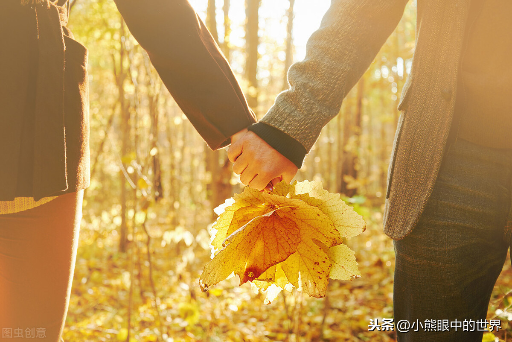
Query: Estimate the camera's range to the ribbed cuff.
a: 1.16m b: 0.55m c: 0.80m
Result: b: 0.55m
